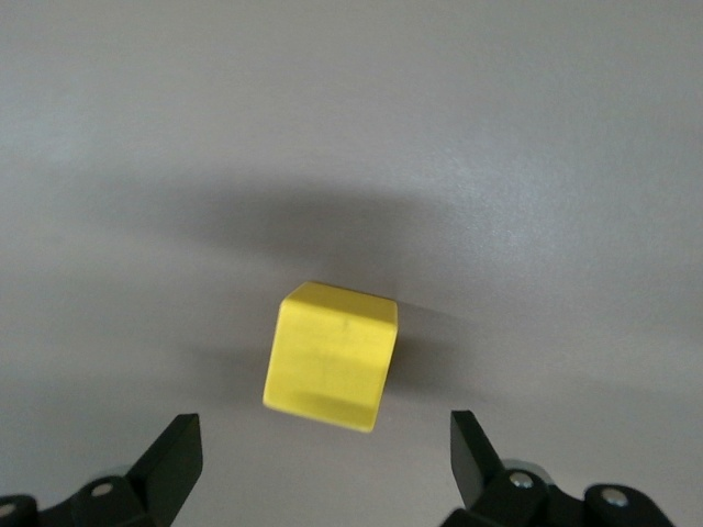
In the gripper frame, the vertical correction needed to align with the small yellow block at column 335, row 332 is 3.0cm up.
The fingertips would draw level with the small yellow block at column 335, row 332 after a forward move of 1.7cm.
